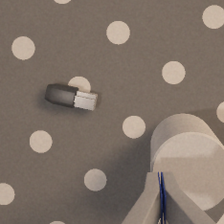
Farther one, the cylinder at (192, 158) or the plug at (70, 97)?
the plug
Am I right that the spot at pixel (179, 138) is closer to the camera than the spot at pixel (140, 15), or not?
yes
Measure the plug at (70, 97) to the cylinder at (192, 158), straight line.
0.101 metres
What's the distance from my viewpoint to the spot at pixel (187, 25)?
0.234 metres
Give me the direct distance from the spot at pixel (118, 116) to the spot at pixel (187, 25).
0.087 metres
